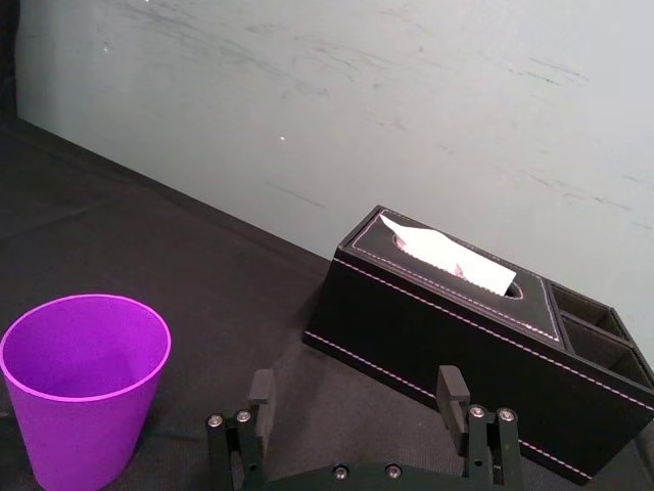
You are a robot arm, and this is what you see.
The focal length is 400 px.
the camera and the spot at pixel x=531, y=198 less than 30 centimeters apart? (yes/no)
no
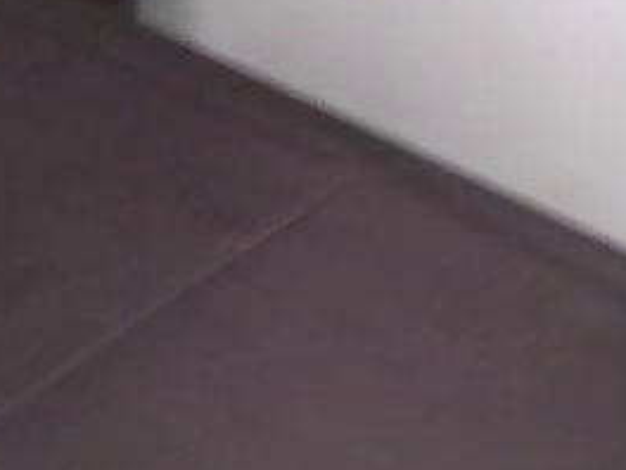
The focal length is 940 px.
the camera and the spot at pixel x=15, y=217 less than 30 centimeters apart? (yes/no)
no
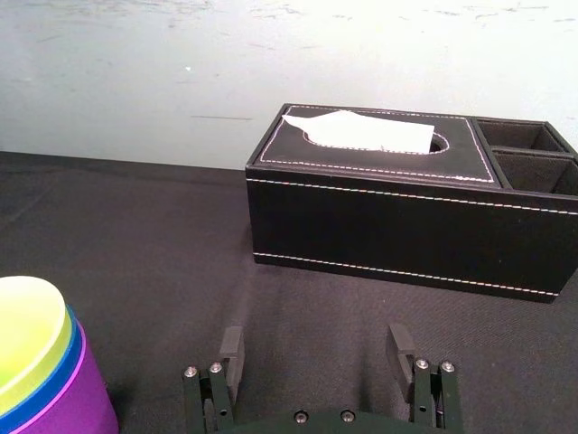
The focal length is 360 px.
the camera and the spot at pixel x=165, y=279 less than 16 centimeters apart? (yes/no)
no
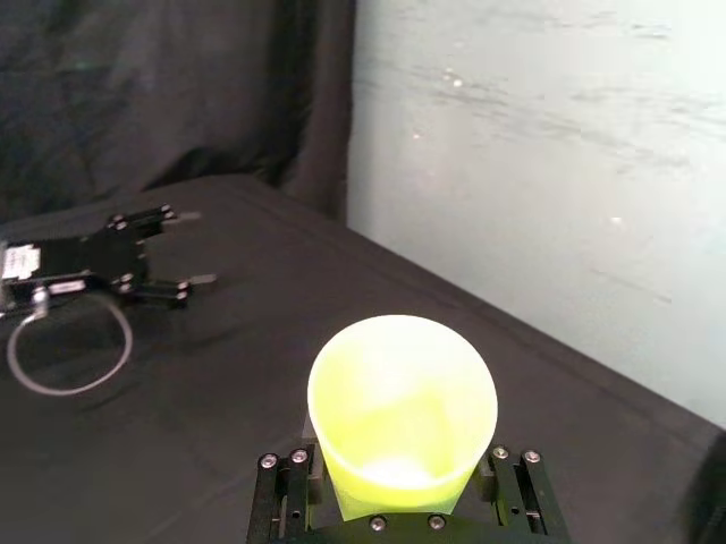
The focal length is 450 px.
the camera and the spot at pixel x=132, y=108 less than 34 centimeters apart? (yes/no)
no
